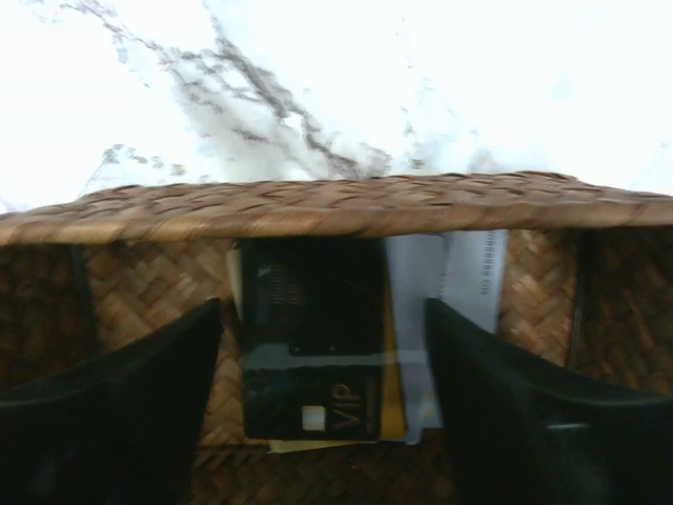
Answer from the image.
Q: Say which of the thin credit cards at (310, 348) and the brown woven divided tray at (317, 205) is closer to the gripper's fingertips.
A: The closer one is the thin credit cards.
